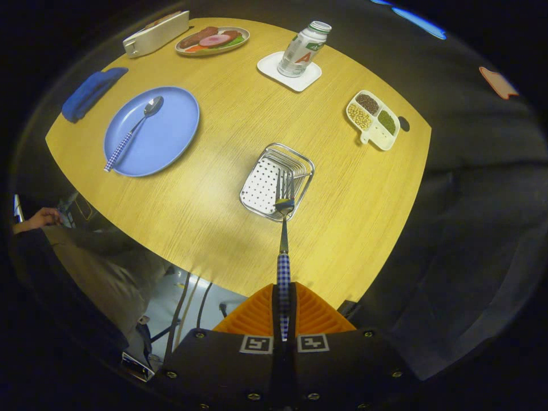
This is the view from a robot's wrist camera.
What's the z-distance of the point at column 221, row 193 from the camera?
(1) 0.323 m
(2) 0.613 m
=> (1)
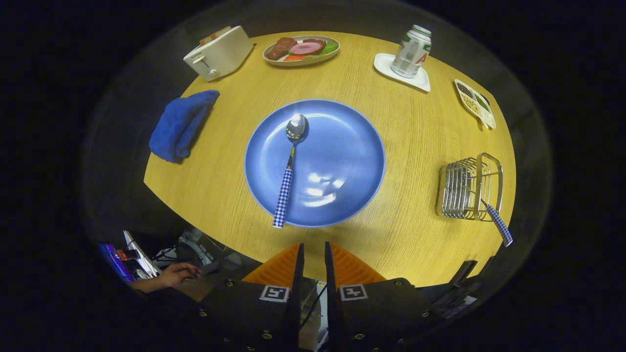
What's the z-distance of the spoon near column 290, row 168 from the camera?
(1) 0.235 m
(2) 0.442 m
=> (1)
